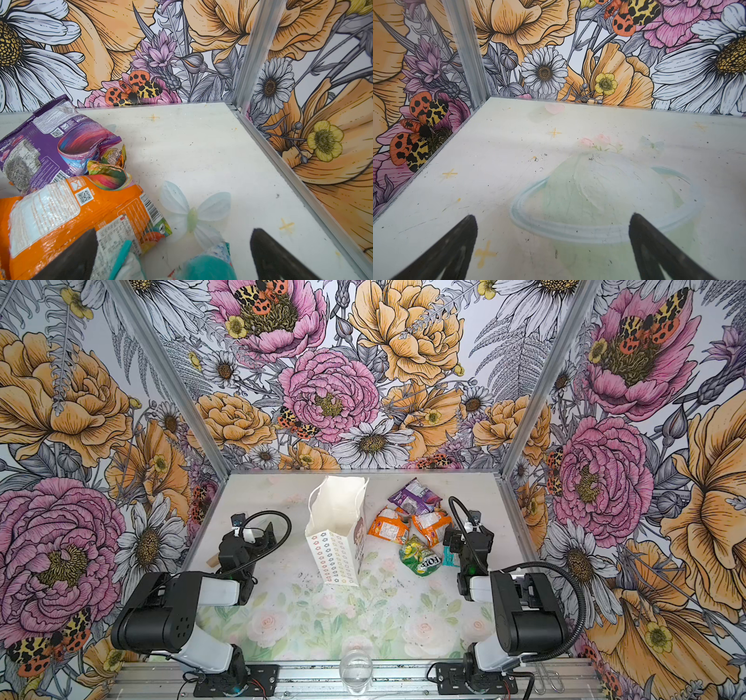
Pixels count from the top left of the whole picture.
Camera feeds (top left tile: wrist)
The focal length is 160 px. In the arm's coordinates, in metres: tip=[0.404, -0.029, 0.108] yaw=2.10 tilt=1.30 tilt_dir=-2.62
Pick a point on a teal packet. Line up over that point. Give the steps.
Teal packet: at (207, 266)
Where the gripper would land: (170, 278)
Gap right in the image: about 0.031 m
Gap up in the image: about 0.000 m
Image right, in the arm's axes = (cos(yaw), sin(yaw)) = (cos(2.10), sin(2.10)) = (-0.505, 0.863)
Image up, in the arm's axes = (-sin(yaw), cos(yaw)) = (-0.863, -0.505)
Move = gap right * image right + gap up * image up = 0.031 * (-0.505, 0.863) + 0.000 * (-0.863, -0.505) = (-0.016, 0.027) m
Target = tip + move = (0.404, -0.029) + (-0.016, 0.027) = (0.388, -0.002) m
Distance to move = sqrt((-0.016)^2 + 0.027^2) = 0.031 m
Already lined up (within 0.02 m)? 0.031 >= 0.02, so no
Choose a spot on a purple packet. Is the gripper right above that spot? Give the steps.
Purple packet: at (51, 145)
Where the gripper would land: (170, 278)
Gap right in the image: about -0.149 m
Gap up in the image: about 0.112 m
Image right, in the arm's axes = (cos(yaw), sin(yaw)) = (cos(2.10), sin(2.10)) = (-0.505, 0.863)
Image up, in the arm's axes = (-sin(yaw), cos(yaw)) = (-0.863, -0.505)
Move = gap right * image right + gap up * image up = -0.149 * (-0.505, 0.863) + 0.112 * (-0.863, -0.505) = (-0.021, -0.185) m
Target = tip + move = (0.404, -0.029) + (-0.021, -0.185) = (0.383, -0.214) m
Distance to move = sqrt((-0.021)^2 + (-0.185)^2) = 0.186 m
Lined up (within 0.02 m)? 0.186 >= 0.02, so no
